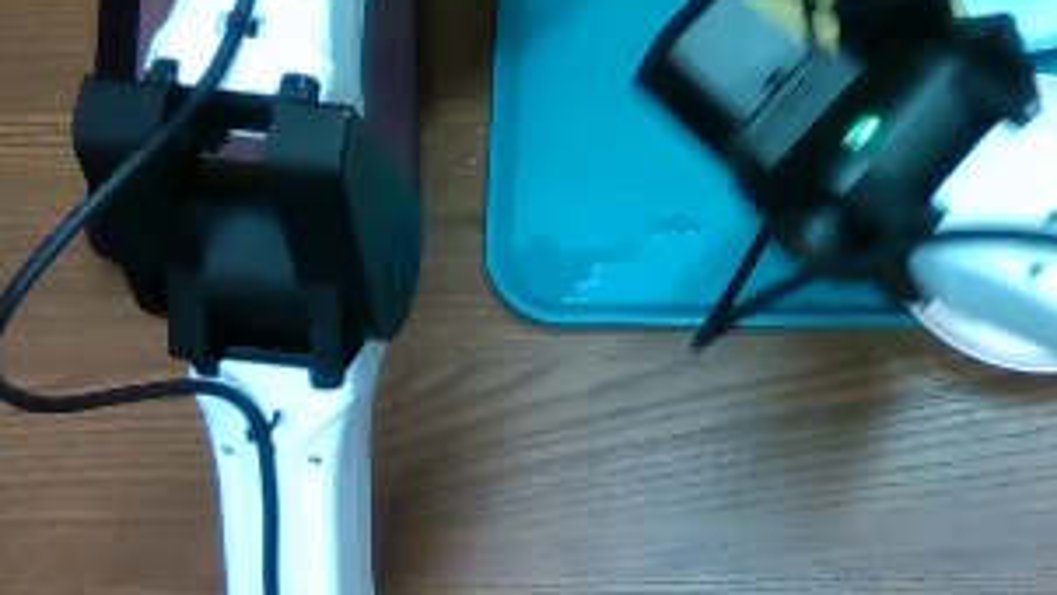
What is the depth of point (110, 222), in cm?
55.0
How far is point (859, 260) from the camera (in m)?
0.541
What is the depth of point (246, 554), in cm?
62.7
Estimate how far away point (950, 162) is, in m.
0.520
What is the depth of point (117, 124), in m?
0.523
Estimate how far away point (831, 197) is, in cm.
52.8
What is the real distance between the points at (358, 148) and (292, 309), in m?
0.081
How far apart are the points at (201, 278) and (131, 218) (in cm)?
3.8
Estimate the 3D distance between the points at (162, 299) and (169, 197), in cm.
6.1
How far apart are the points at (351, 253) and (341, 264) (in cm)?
0.8
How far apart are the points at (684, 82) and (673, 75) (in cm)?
0.6
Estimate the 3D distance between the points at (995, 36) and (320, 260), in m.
0.294
